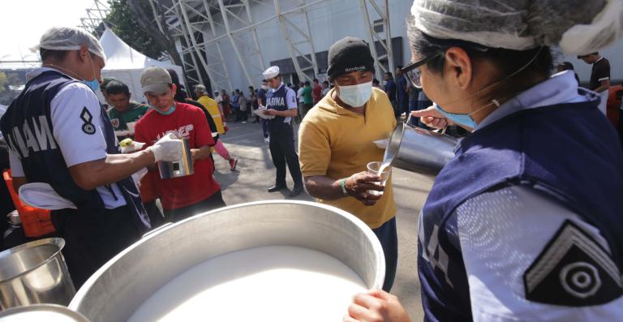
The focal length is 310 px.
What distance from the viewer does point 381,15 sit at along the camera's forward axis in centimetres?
961

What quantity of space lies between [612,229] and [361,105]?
1.31 meters

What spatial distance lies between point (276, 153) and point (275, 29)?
12425mm

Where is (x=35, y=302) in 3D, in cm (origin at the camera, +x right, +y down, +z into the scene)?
(-89, 46, 101)

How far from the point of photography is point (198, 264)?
1137 mm

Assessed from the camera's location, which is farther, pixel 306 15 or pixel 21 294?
pixel 306 15

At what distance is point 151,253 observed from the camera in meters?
0.97

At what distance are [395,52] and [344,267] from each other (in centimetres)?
1103

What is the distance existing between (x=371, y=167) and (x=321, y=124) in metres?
0.38

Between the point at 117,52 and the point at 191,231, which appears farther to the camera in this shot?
the point at 117,52

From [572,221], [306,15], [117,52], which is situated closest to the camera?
[572,221]

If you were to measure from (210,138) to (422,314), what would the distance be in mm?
2027

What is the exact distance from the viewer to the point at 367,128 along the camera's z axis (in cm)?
169

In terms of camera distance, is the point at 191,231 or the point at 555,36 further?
the point at 191,231

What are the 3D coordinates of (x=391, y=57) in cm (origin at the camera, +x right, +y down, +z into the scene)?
(253, -326, 987)

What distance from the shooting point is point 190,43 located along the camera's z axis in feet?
67.1

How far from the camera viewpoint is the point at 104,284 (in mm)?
801

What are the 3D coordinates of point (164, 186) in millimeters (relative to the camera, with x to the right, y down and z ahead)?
(-1088, 192, 2307)

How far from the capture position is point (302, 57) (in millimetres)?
13523

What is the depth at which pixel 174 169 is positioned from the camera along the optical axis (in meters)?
1.92

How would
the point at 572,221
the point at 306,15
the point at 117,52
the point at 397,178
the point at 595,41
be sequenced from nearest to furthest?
the point at 572,221 → the point at 595,41 → the point at 397,178 → the point at 117,52 → the point at 306,15

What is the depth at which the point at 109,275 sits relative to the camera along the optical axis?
83cm

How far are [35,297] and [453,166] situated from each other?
129 centimetres
